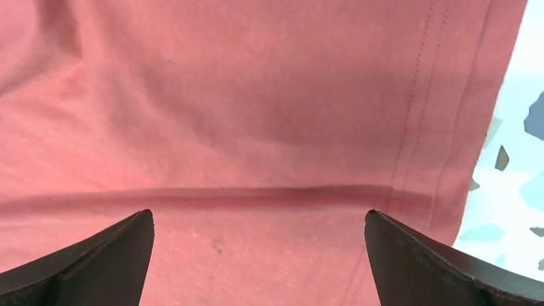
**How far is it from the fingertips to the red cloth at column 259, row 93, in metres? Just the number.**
0.062

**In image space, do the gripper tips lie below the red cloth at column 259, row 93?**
yes

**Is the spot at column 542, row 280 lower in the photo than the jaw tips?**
yes

